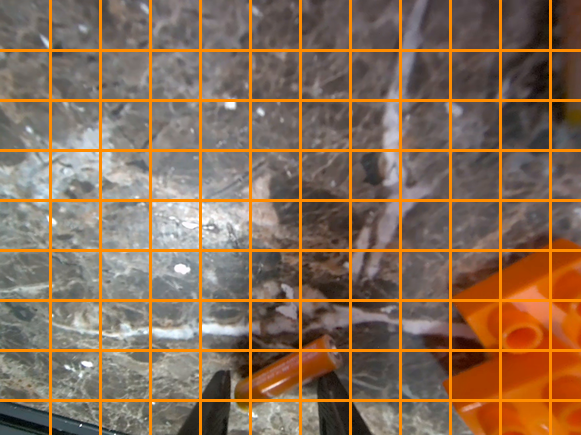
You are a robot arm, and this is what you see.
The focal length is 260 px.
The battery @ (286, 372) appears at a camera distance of 90 mm.
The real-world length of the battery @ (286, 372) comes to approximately 43 mm.
